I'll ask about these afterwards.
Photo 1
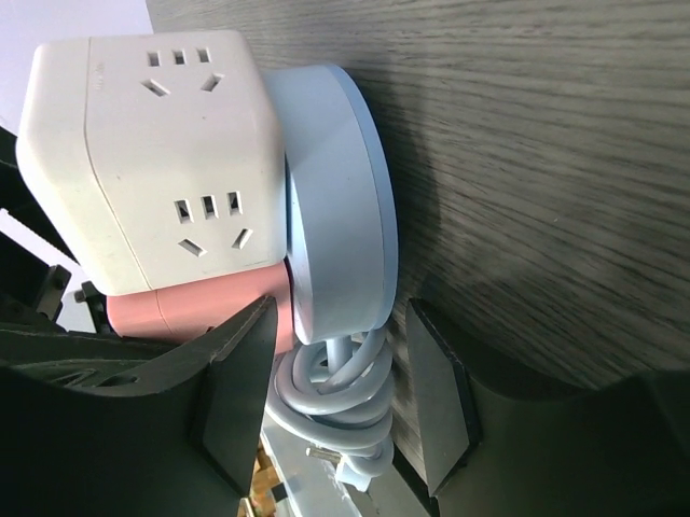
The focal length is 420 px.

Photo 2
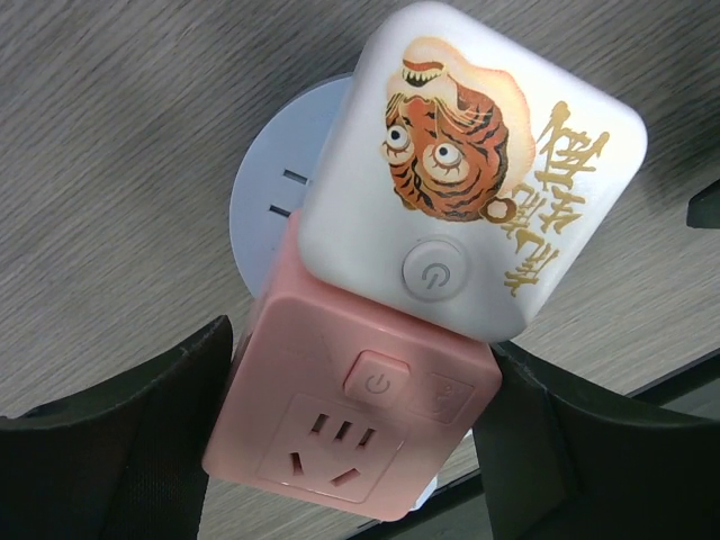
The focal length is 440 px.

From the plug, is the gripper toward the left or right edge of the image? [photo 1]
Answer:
right
